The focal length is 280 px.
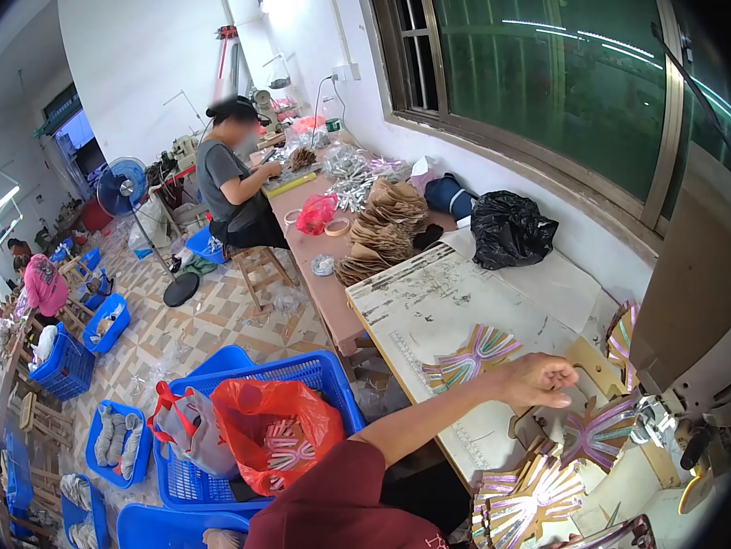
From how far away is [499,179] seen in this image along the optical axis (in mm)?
723

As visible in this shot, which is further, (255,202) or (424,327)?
(255,202)

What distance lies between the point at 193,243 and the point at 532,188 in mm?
2477

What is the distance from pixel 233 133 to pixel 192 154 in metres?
1.26

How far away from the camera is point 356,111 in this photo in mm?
1324

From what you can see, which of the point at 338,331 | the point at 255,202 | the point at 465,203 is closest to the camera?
the point at 338,331

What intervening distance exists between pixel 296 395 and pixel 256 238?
93.9 cm

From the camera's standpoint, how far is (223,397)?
0.55m

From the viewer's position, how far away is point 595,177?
0.47 metres

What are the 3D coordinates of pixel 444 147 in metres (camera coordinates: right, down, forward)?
(0.286, -0.447, 0.896)

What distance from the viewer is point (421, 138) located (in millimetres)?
978

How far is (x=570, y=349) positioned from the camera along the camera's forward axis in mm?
401

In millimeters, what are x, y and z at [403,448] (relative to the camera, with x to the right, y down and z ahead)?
(55, 231, 319)

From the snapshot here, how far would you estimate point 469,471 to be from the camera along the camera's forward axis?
0.33 meters

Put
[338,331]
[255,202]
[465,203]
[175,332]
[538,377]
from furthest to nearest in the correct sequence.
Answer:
[175,332] → [255,202] → [465,203] → [338,331] → [538,377]

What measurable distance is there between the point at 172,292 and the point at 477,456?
232.2 cm

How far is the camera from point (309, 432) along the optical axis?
519mm

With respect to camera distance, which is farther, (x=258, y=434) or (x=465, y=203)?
(x=465, y=203)

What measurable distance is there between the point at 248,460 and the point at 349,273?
0.55 m

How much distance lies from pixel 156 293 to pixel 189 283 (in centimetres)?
42.1

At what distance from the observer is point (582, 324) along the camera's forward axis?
454mm

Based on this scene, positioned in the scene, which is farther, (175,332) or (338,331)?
(175,332)

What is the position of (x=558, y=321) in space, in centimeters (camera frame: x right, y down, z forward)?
(40.7, 9.4, 47.8)
